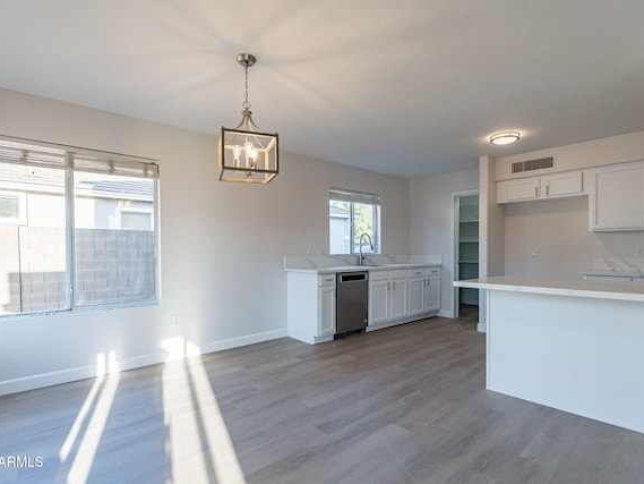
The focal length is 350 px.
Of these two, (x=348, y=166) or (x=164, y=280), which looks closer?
(x=164, y=280)

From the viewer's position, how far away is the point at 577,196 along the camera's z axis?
4467 millimetres

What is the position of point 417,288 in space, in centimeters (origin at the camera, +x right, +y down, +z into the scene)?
(153, 75, 555)

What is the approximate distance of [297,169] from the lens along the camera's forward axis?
4803 millimetres

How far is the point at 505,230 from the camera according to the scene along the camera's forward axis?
532 cm

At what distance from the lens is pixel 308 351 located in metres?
3.99

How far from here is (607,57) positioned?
2355 millimetres

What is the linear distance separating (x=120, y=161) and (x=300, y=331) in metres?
2.81

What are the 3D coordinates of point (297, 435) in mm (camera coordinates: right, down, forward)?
(-160, 1249, 2235)

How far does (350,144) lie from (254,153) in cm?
231

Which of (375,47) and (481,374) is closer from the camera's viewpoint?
(375,47)

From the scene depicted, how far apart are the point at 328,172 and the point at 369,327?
7.68ft

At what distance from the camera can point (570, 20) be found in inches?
78.4

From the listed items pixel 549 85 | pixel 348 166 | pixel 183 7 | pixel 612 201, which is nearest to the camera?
pixel 183 7

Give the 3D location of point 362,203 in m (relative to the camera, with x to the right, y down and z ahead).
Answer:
(0.68, -0.64, 5.78)

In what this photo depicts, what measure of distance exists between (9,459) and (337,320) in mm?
3190

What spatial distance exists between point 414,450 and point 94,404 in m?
2.40

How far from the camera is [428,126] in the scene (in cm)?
369

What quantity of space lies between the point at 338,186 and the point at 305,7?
3518 millimetres

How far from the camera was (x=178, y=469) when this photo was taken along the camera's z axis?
191 cm

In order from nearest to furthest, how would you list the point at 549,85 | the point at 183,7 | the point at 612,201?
the point at 183,7, the point at 549,85, the point at 612,201

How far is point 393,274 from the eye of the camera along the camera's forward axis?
519cm

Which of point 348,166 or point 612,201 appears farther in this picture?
point 348,166
